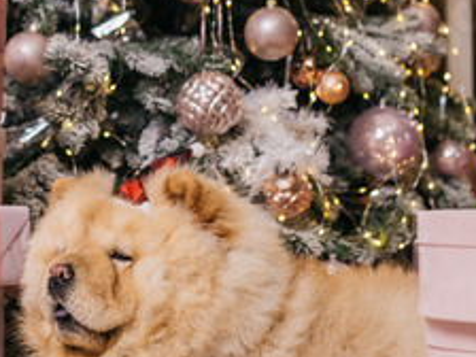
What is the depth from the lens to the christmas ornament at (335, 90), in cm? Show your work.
Edges: (330, 69), (330, 106)
True size across the view ≈ 7.8 cm
Size in pixels = 106 − 69 = 37 px
Focal length ≈ 1190 px
Depth = focal length × true size ÷ size in pixels = 1190 × 7.8 ÷ 37 = 250.9 cm
